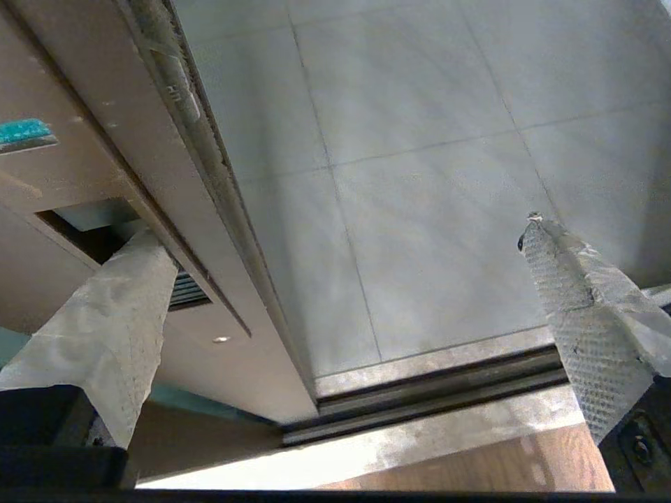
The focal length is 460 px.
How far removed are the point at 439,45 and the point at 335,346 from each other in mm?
1121

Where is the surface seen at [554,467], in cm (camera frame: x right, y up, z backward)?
(53.9, -53.5, -114.0)

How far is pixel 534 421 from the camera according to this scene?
1172 mm

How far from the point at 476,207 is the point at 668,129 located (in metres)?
0.704

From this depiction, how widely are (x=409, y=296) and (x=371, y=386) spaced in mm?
284

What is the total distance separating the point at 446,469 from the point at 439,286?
1.598 feet

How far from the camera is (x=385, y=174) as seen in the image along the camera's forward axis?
4.819 ft

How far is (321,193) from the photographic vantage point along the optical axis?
144.4 cm

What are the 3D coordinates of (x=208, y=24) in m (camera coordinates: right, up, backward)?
(-0.474, 0.842, -1.674)

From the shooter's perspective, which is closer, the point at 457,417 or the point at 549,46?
the point at 457,417

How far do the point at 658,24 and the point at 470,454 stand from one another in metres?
1.607

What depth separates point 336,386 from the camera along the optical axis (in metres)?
1.220

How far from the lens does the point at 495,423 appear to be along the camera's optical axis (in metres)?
1.171

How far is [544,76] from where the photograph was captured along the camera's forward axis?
62.83 inches

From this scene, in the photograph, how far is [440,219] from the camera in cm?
141.9

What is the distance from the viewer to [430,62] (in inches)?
63.57

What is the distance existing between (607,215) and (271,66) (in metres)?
1.202

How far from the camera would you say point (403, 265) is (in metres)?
1.365

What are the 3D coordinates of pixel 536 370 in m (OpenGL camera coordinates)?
(0.536, -0.320, -1.243)
